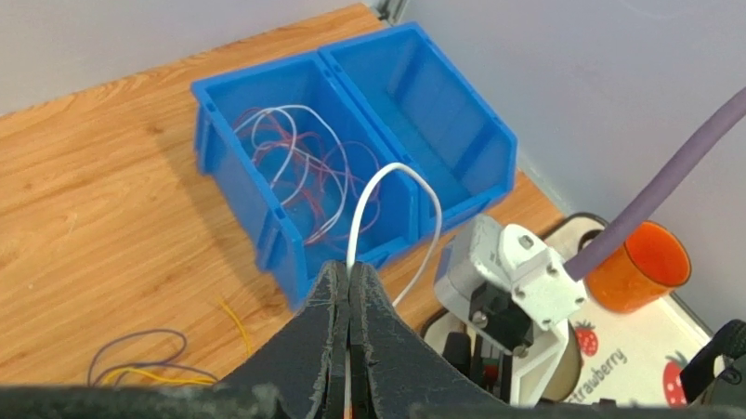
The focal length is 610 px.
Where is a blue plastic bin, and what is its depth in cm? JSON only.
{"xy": [438, 124], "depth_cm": 77.8}
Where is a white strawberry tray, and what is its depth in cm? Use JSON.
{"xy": [639, 345], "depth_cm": 72.0}
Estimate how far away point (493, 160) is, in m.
0.725
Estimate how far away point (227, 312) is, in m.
0.604
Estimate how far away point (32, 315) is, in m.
0.552
